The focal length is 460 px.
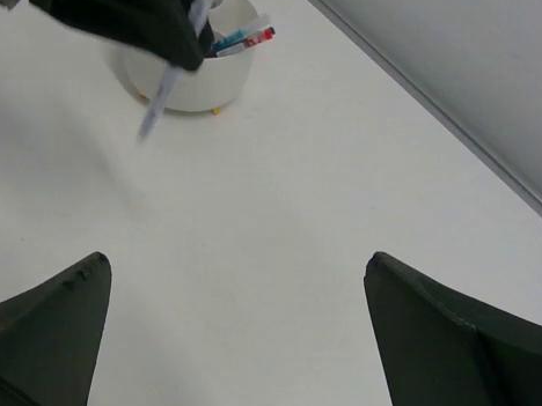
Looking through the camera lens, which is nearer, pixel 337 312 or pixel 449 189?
pixel 337 312

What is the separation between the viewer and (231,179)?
482 millimetres

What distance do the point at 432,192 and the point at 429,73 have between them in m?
0.22

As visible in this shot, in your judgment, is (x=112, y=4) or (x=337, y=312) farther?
(x=337, y=312)

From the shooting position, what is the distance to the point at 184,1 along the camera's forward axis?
22.5cm

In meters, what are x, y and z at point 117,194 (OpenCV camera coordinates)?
(-0.152, -0.008, 0.441)

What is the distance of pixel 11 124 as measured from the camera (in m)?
0.46

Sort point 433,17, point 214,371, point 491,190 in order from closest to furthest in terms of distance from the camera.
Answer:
point 214,371, point 491,190, point 433,17

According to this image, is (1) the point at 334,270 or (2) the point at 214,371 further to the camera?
(1) the point at 334,270

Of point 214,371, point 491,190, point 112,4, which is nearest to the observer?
point 112,4

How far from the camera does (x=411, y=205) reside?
51.9 centimetres

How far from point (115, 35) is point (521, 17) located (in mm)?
508

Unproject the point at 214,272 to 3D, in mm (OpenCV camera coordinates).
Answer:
(-52, 64, 421)

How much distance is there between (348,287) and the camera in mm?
445

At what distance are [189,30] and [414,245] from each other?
1.155ft

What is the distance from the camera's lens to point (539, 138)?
583 millimetres

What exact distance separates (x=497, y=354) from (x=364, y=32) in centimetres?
71.2

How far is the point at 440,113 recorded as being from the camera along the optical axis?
2.096 ft

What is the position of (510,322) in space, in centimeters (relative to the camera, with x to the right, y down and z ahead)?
(4.6, 2.3, 9.1)

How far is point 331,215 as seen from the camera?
486mm

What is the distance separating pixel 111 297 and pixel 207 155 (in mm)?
184

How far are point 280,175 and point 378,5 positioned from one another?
353 mm

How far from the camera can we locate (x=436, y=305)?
99 mm
